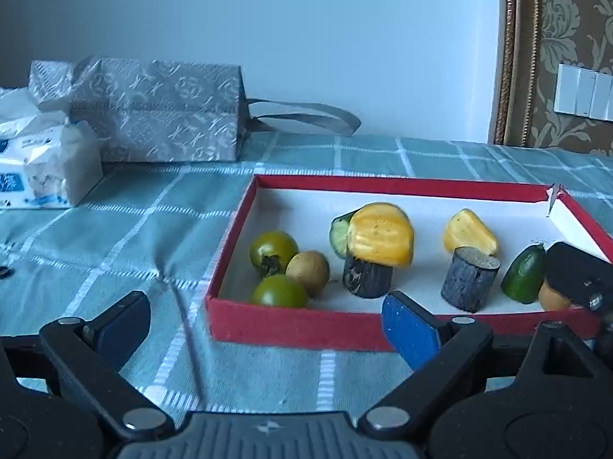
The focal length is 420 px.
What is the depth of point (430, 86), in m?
0.714
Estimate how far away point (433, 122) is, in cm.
74.1
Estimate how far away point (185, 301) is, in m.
0.274
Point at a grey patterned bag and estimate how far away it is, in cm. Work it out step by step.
Position in the image: (147, 109)
Opposite edges: (191, 161), (197, 63)
Size in the image = sqrt((197 - 191)^2 + (161 - 63)^2) = 98 px
Physical size: about 11.5 cm
Depth = focal length * physical size / size in the image = 420 * 11.5 / 98 = 49.3 cm
